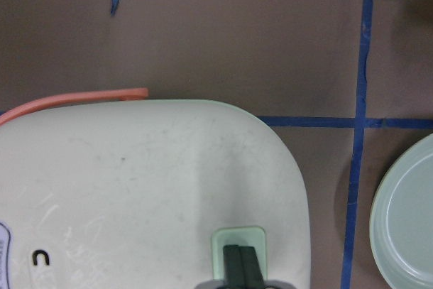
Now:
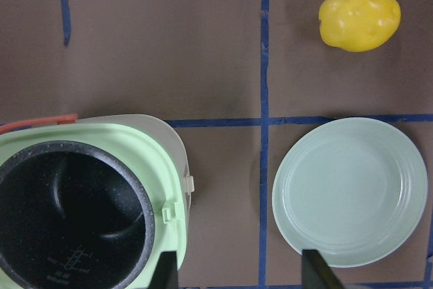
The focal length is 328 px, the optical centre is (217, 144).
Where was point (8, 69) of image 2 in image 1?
[35, 42]
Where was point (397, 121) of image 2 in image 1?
out of view
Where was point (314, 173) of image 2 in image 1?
[420, 192]
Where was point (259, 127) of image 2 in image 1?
[352, 130]
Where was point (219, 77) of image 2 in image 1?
[306, 63]
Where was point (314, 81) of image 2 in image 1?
[425, 74]
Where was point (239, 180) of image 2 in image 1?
[322, 196]
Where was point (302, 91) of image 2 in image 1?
[410, 86]
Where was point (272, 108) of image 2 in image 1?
[370, 106]
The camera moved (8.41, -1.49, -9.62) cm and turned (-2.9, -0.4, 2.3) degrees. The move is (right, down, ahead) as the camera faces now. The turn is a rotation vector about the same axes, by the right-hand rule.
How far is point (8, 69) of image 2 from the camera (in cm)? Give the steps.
Same point in image 1: (35, 42)
Lens distortion: small
Corrected for the turn = (35, 42) rotated by (2.9, 0.4, -2.3) degrees = (31, 31)
Shift in y = 31 - 69 = -38 px
Pixels from centre = 31 - 144 = -113 px
Depth = (focal length · move down - pixels from centre · move ahead) / shift = (328 · (-1.49) - (-113) · (-9.62)) / (-38) = (-488.72 - 1087.06) / (-38) = -1575.78 / (-38) = 41.5 cm
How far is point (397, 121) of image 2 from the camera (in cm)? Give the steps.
Same point in image 1: out of view, so can't triangulate
Estimated depth ≈ 42.9 cm
